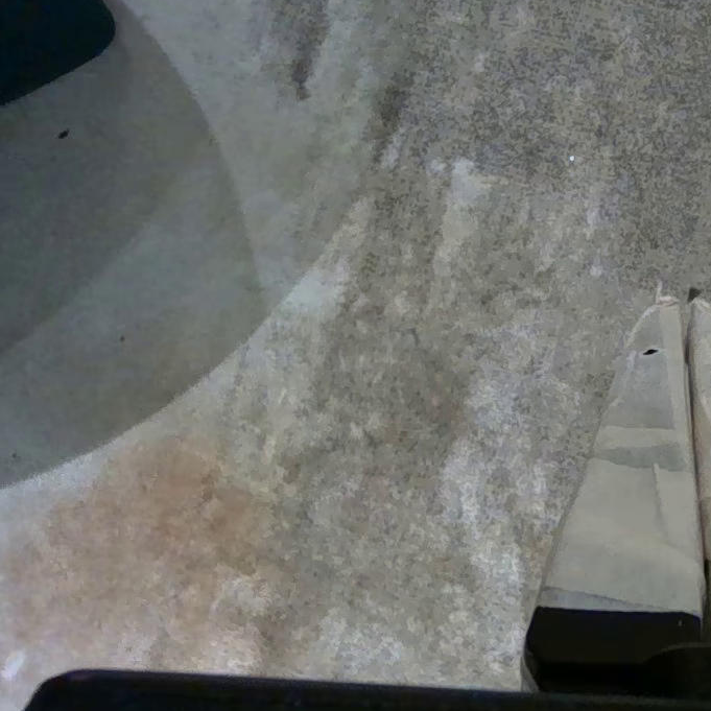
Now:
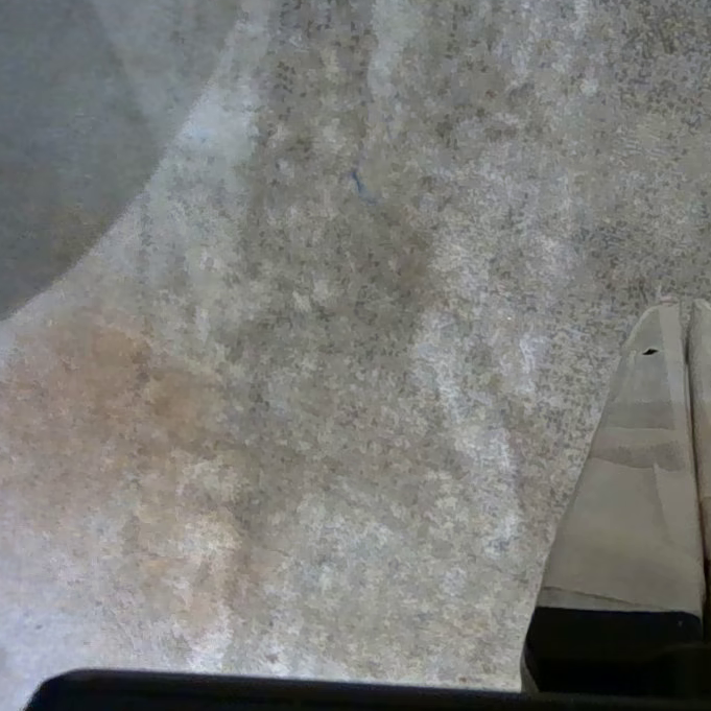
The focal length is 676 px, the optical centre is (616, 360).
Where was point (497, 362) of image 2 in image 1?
[514, 484]
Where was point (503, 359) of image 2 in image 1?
[519, 481]
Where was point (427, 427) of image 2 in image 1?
[448, 543]
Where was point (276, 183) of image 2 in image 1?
[351, 337]
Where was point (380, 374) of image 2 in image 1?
[413, 494]
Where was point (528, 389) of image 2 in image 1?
[539, 508]
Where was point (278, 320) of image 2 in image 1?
[334, 446]
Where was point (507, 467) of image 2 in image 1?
[516, 580]
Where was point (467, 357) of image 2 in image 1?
[488, 479]
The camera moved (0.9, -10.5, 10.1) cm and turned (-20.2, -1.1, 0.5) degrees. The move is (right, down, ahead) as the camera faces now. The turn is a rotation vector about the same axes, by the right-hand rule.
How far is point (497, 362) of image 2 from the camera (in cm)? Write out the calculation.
Match in image 1: (514, 484)
Lens distortion: small
Corrected for the turn = (514, 484) rotated by (20.2, 1.1, -0.5) degrees = (528, 244)
Parallax in y = 244 − 362 = -118 px
Pixels from centre = 244 − 360 = -116 px
Depth = (focal length × move down − pixels from centre × move ahead) / parallax = (676 × (-10.5) − (-116) × 10.1) / (-118) = (-7098 − (-1171.6)) / (-118) = -5926.4 / (-118) = 50.2 cm
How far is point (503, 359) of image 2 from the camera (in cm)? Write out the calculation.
Match in image 1: (519, 481)
Lens distortion: small
Corrected for the turn = (519, 481) rotated by (20.2, 1.1, -0.5) degrees = (532, 241)
Parallax in y = 241 − 359 = -118 px
Pixels from centre = 241 − 360 = -119 px
Depth = (focal length × move down − pixels from centre × move ahead) / parallax = (676 × (-10.5) − (-119) × 10.1) / (-118) = (-7098 − (-1201.9)) / (-118) = -5896.1 / (-118) = 50.0 cm
